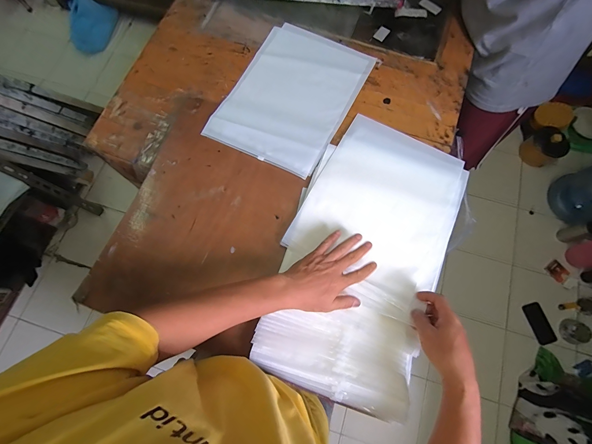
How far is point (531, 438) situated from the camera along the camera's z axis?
1123mm

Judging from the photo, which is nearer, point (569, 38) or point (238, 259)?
point (238, 259)

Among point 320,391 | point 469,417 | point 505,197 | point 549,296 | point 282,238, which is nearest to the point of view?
point 469,417

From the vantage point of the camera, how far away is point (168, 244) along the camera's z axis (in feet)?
1.768

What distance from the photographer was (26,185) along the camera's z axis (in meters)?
1.061

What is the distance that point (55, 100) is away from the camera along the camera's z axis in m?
1.333

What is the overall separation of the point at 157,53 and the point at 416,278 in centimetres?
77.7

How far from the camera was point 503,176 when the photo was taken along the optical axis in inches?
61.26

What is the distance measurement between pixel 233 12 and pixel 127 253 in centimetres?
64.5

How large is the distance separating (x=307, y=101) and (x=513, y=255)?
1.363 metres

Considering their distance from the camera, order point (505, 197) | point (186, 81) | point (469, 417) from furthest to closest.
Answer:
point (505, 197) > point (186, 81) > point (469, 417)

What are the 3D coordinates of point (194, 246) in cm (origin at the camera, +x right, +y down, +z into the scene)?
(-19.5, 4.7, 54.2)

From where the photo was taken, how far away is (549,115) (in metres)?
1.518

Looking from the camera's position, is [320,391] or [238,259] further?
[238,259]

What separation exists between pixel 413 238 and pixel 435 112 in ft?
1.016

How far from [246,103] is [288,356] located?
513 millimetres

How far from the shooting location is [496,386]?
1.232m

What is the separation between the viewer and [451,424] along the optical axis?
0.353 meters

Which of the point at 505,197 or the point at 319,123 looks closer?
the point at 319,123

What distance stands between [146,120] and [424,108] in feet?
2.081

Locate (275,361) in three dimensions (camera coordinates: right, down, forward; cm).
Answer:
(-3.2, 22.2, 45.0)

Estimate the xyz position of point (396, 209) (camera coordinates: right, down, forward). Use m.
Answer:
(0.199, -0.026, 0.563)

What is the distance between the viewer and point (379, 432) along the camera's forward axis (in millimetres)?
1097
